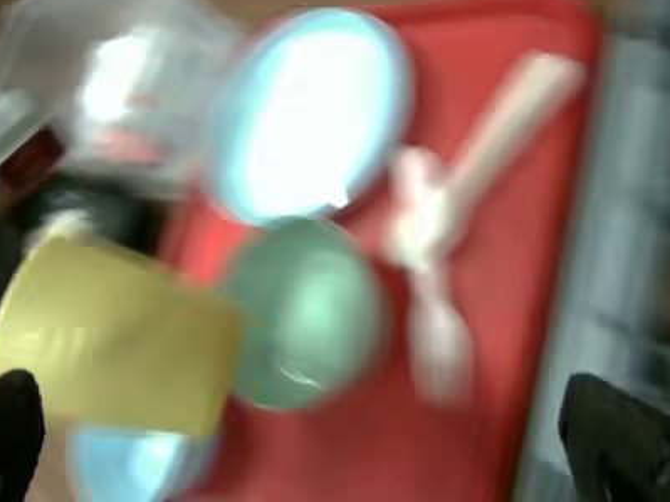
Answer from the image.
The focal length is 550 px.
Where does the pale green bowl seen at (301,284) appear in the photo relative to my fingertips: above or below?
Above.
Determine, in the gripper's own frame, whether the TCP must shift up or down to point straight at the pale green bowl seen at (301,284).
Down.
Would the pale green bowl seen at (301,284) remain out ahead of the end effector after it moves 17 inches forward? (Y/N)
N.
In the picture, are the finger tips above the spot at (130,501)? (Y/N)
Y.
